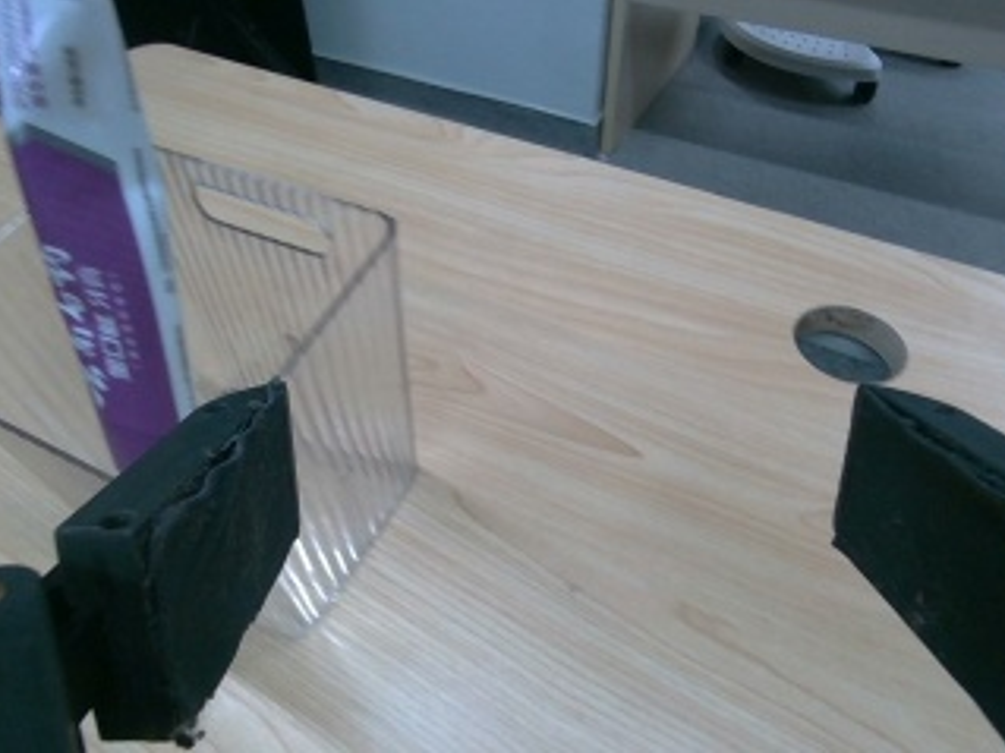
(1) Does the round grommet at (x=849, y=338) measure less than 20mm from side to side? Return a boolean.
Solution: false
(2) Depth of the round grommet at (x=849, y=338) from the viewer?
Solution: Somewhere near 12.7in.
